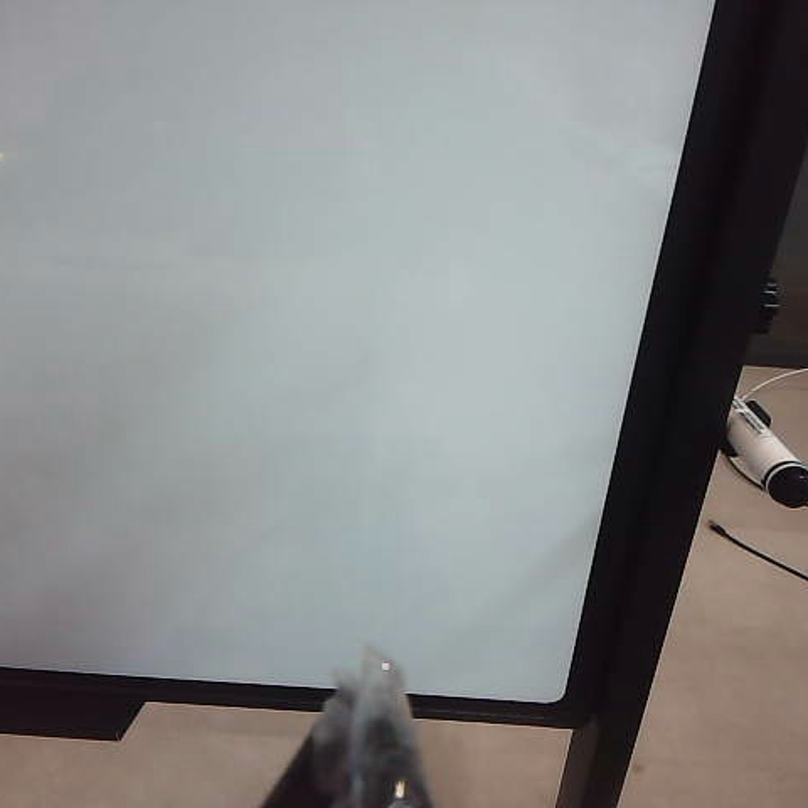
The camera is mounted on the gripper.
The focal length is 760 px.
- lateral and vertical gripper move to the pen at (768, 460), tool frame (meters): 0.125 right; 0.078 down
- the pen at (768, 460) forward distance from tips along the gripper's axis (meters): 0.161
